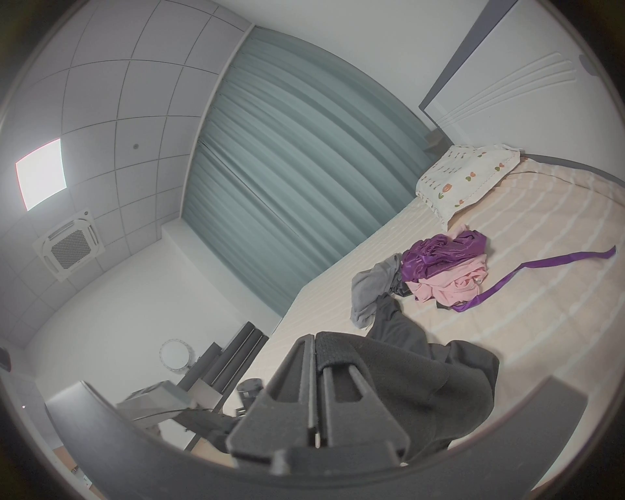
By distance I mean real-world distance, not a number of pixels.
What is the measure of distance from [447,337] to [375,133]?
1.548 metres

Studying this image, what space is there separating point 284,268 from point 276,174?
4.155 feet

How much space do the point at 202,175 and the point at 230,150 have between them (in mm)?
719

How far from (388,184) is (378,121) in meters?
0.565

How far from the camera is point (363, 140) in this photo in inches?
50.88

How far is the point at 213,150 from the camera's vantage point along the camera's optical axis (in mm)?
1860

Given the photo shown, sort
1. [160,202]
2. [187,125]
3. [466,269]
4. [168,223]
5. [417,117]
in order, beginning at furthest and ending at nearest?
1. [168,223]
2. [160,202]
3. [187,125]
4. [417,117]
5. [466,269]

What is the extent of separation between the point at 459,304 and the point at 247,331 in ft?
9.523

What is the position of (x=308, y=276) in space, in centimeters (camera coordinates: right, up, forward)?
(-5.2, -36.1, 228.5)

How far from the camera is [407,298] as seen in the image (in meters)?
0.505

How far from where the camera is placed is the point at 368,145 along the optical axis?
1298 mm

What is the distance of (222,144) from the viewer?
1.771 meters

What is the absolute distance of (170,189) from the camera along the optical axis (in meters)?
2.108

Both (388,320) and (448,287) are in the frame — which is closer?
(448,287)

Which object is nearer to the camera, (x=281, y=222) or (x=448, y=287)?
(x=448, y=287)

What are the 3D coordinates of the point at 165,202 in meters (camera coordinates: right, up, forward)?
(-2.429, 0.797, 2.193)

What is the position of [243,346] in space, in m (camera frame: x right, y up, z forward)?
(-1.096, -1.527, 2.351)

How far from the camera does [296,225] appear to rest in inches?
77.15

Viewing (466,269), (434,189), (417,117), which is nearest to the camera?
(466,269)

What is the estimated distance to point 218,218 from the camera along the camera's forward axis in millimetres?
2401

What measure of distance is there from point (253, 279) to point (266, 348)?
171.7 centimetres

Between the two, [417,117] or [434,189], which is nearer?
[434,189]

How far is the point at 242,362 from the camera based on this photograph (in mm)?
2188
